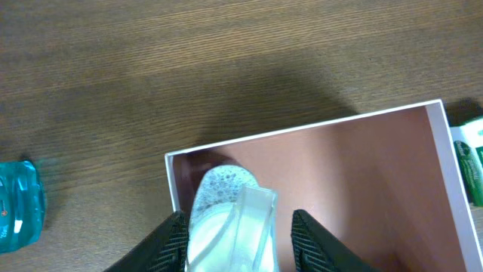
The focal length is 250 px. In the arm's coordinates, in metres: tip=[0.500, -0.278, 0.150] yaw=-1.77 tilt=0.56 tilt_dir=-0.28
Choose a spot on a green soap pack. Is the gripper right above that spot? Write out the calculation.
Green soap pack: pixel (466, 134)
Spot straight below the gripper: (235, 202)
Gap right in the image ≈ 0.229 m
Gap up in the image ≈ 0.051 m
Image right, in the arm's axes = (cos(yaw), sin(yaw)) = (cos(-1.77), sin(-1.77)) = (-0.198, -0.980)
Image up, in the arm's axes = (-sin(yaw), cos(yaw)) = (0.980, -0.198)
Move = gap right × image right + gap up × image up = 0.229 × (-0.198, -0.980) + 0.051 × (0.980, -0.198) = (0.005, -0.235) m
Target = tip + move = (0.500, -0.278) + (0.005, -0.235) = (0.505, -0.513) m
Length of the move = √(0.005² + (-0.235)²) = 0.235 m
Lined up (within 0.02 m)? 0.235 ≥ 0.02, so no
